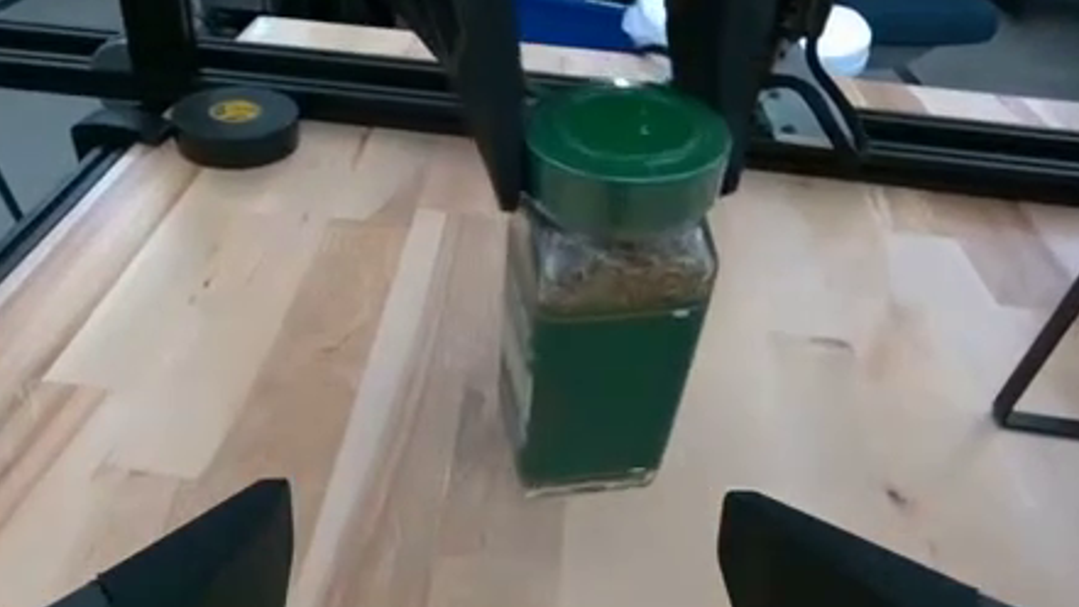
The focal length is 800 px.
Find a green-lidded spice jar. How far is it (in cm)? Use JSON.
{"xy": [610, 282], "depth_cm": 17.7}
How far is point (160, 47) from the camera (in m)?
0.511
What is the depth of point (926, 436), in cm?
33.3
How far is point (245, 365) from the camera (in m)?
0.345
